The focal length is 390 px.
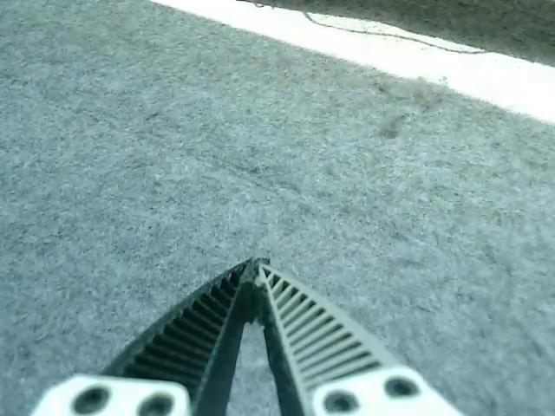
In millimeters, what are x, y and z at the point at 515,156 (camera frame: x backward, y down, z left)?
(-249, -32, -151)

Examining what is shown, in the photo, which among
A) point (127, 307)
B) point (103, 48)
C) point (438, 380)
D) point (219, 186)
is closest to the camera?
point (438, 380)

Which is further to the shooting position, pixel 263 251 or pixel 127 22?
pixel 127 22

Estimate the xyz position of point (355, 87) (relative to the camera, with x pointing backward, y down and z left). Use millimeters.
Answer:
(-291, -89, -58)

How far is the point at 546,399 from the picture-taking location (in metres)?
0.170

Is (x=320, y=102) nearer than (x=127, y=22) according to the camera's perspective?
Yes

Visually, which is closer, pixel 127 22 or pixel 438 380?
pixel 438 380

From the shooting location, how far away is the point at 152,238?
0.722 ft

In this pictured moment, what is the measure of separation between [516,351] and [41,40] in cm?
40.7

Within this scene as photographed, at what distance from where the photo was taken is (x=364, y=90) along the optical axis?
288mm

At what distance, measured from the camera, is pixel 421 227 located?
0.722ft

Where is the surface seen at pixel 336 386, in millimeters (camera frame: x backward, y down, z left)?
(-76, 35, -11)

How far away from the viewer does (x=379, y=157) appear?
250 mm

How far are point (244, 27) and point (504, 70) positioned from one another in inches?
8.35

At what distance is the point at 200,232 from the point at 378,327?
0.107 meters

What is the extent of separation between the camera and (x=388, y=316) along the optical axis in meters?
0.192

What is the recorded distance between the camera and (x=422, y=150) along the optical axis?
25.3 cm

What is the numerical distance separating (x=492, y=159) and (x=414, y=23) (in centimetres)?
15.7

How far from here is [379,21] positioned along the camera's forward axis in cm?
34.0

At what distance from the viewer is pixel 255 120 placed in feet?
0.894

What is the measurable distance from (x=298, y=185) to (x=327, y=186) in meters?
0.017

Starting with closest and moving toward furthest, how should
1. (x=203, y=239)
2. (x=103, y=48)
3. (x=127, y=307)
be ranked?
(x=127, y=307), (x=203, y=239), (x=103, y=48)

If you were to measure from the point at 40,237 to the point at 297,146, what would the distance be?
162 mm
